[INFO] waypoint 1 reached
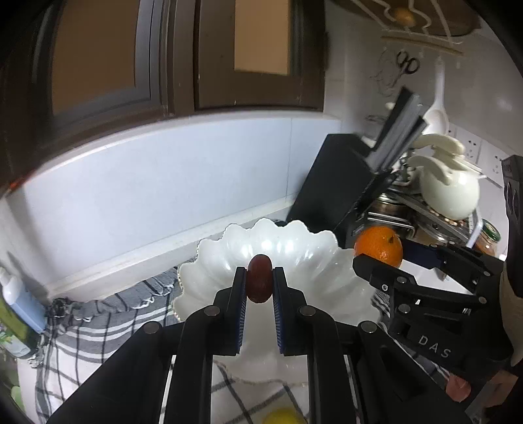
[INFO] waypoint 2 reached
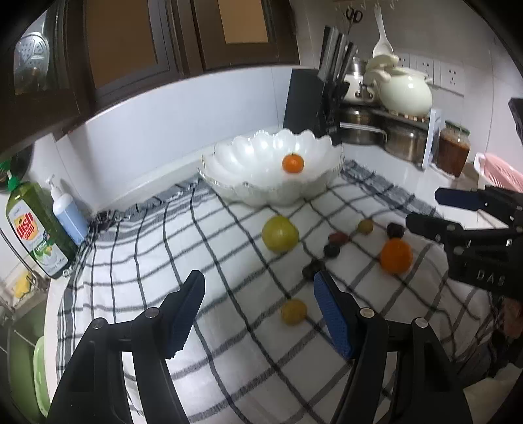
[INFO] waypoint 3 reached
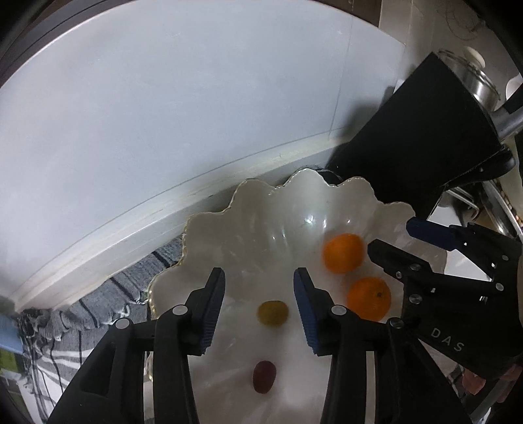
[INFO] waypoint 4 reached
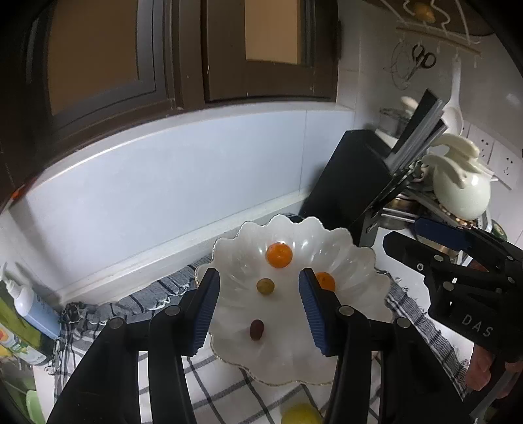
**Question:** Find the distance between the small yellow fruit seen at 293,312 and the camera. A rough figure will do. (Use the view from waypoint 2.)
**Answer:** Somewhere near 184mm.

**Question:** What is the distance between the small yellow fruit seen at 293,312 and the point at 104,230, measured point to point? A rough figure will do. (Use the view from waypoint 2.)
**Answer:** Just about 418mm.

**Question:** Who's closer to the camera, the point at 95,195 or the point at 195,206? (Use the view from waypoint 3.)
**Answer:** That's the point at 95,195.

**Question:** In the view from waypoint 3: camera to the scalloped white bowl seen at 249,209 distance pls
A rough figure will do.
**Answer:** It's about 188mm away.

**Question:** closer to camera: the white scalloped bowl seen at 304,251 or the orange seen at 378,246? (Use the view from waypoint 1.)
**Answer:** It's the orange.

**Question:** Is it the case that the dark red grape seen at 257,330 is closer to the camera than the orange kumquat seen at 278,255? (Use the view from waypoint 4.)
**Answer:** Yes.

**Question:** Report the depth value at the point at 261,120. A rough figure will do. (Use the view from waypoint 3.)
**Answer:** Estimated at 196mm.

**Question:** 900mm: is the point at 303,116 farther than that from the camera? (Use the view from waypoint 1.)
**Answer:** No.

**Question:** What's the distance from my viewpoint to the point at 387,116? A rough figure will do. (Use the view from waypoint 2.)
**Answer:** Approximately 405mm.

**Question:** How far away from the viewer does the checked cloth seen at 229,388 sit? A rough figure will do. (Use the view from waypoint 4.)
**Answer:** The checked cloth seen at 229,388 sits about 198mm away.

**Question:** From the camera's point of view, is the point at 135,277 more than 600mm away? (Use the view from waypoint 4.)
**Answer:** No.

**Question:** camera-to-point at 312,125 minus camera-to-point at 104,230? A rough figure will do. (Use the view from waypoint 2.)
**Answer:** Around 85mm deeper.

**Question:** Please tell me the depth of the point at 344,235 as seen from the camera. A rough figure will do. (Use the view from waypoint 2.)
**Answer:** Looks like 259mm.

